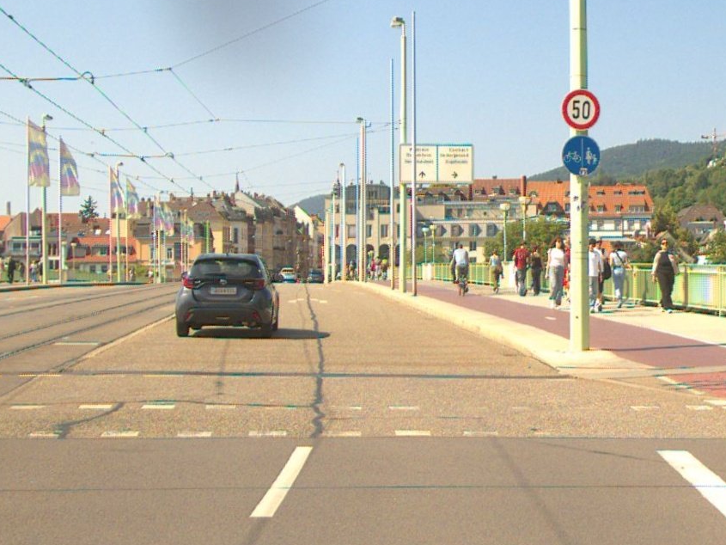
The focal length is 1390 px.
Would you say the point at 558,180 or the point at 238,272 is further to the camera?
the point at 238,272

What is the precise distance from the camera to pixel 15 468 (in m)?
10.0

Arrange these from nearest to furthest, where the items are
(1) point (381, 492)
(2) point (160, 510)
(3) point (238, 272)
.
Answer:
(2) point (160, 510) < (1) point (381, 492) < (3) point (238, 272)

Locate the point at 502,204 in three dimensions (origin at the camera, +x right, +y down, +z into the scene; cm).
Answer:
(604, -280, 5981)

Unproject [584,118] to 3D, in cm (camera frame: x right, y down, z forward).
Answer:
(331, -220, 2056)

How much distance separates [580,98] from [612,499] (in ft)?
41.8

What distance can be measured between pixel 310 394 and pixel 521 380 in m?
3.07

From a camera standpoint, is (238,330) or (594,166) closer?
(594,166)

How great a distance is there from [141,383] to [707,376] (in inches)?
265

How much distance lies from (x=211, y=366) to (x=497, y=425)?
6.75m

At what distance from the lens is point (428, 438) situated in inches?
451

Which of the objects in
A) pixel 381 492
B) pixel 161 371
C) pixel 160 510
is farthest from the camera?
pixel 161 371

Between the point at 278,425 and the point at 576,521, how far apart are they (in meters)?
4.70

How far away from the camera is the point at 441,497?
8.76 metres

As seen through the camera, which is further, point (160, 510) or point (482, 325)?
point (482, 325)

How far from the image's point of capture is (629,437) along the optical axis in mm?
11508

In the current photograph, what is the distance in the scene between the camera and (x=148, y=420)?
12643 mm

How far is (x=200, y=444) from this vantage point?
11.1 meters

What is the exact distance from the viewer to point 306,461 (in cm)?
1031

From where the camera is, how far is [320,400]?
14.3m

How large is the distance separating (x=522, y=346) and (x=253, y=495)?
13738 mm

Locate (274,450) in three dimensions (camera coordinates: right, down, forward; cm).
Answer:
(-67, 130, 1072)

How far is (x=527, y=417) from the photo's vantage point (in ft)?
42.0
